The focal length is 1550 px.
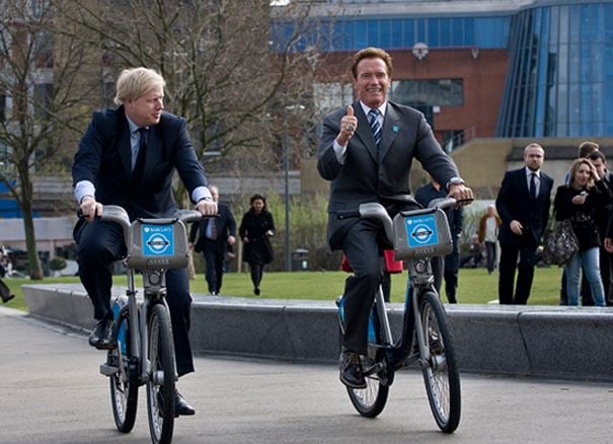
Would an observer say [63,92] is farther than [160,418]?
Yes

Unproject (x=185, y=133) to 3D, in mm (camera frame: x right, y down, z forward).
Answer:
(-647, -476, 8336)

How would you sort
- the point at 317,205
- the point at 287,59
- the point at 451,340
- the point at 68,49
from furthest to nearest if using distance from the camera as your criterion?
the point at 317,205 → the point at 68,49 → the point at 287,59 → the point at 451,340

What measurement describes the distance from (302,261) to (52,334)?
38.2 metres

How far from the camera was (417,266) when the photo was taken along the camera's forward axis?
8047mm

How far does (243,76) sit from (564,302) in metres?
18.7

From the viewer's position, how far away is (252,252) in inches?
1013

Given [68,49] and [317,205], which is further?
[317,205]

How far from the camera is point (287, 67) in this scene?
3578cm

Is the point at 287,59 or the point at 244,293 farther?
the point at 287,59

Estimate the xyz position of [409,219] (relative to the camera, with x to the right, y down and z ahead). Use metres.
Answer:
(0.53, -0.01, 8.03)

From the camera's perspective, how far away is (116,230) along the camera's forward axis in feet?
26.7

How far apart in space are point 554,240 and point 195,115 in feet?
71.1

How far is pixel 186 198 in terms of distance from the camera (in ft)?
131

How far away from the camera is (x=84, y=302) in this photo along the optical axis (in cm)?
1864

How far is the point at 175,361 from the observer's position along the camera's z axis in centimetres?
807

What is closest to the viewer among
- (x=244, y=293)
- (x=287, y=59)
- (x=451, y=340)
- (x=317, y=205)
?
(x=451, y=340)

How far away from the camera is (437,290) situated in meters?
8.30

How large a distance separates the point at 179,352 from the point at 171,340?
2.15ft

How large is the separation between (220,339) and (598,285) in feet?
14.1

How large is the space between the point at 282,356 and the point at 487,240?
77.1 feet

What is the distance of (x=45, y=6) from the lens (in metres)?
39.9

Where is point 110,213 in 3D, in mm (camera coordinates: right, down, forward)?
(-987, -43, 7840)
